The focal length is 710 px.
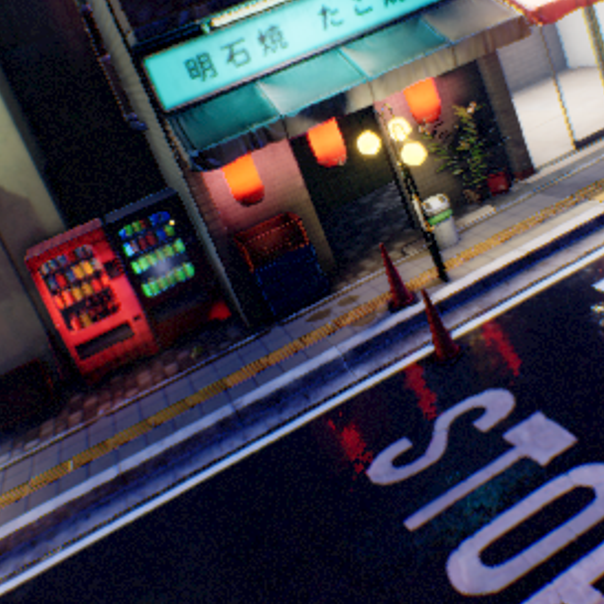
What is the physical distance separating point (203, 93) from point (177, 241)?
8.04 ft

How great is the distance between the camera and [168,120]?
8.97m

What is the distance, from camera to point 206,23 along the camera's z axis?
8.25 meters

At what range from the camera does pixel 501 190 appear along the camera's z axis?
437 inches

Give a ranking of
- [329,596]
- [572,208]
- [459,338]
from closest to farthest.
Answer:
[329,596]
[459,338]
[572,208]

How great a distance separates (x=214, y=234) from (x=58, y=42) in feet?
18.2

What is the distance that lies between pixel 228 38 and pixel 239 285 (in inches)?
134

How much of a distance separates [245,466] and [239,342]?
2599mm

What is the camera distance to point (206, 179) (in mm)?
10141

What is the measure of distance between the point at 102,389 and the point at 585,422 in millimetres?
6819

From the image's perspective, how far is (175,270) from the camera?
10906mm

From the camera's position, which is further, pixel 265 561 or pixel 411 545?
pixel 265 561

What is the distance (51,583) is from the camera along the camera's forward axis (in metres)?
7.35

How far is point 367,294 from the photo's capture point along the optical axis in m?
9.82

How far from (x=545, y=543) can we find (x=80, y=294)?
730 cm

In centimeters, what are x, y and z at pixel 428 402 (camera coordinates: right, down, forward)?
(131, 96, 741)

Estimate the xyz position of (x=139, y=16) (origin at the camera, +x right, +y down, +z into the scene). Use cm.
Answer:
(-183, -324, 764)

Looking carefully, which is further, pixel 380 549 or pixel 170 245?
pixel 170 245

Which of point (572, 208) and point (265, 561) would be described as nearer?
point (265, 561)

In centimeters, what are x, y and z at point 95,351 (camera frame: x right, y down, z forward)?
(-294, 62, 1060)

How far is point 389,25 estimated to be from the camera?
9701mm

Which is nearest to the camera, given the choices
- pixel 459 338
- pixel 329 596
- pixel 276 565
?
pixel 329 596

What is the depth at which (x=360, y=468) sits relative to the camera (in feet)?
22.7
